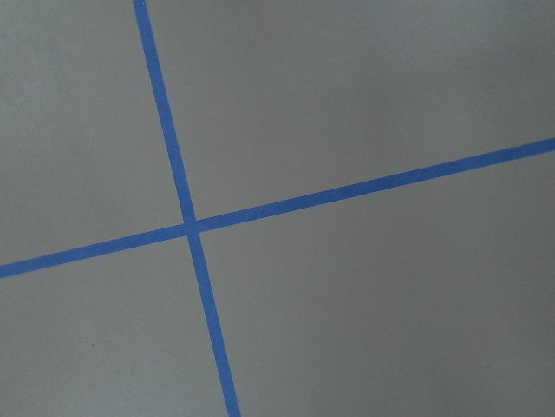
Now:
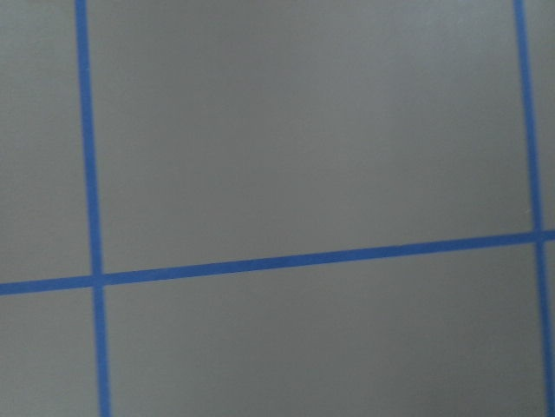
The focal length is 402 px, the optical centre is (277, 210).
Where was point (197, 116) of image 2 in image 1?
[272, 33]
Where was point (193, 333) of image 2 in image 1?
[302, 271]
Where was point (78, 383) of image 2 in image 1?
[188, 339]
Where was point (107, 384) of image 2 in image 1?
[218, 336]
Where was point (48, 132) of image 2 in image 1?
[117, 76]
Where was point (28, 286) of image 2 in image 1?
[121, 243]
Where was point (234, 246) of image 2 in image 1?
[333, 171]
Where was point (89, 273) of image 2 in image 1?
[182, 221]
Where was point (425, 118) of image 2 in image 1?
out of view
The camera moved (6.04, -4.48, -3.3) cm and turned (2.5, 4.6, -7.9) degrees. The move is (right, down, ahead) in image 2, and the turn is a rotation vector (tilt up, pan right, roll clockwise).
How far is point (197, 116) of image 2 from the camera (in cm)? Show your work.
Same point in image 1: (272, 33)
Lens distortion: small
Without the rotation = (272, 33) rotated by (-2.5, -4.6, 7.9) degrees = (263, 52)
Shift in x = 263 − 197 = 66 px
Pixels from centre = 263 − 277 = -14 px
Depth = (focal length × move right − pixels from centre × move ahead) ÷ shift = (402 × 6.04 − (-14) × (-3.3)) ÷ 66 = (2428.08 − 46.2) ÷ 66 = 2381.88 ÷ 66 = 36.1 cm
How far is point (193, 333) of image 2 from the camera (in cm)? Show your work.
Same point in image 1: (302, 271)
Lens distortion: small
Without the rotation = (302, 271) rotated by (-2.5, -4.6, 7.9) degrees = (260, 290)
Shift in x = 260 − 193 = 67 px
Pixels from centre = 260 − 277 = -17 px
Depth = (focal length × move right − pixels from centre × move ahead) ÷ shift = (402 × 6.04 − (-17) × (-3.3)) ÷ 67 = (2428.08 − 56.1) ÷ 67 = 2371.98 ÷ 67 = 35.4 cm
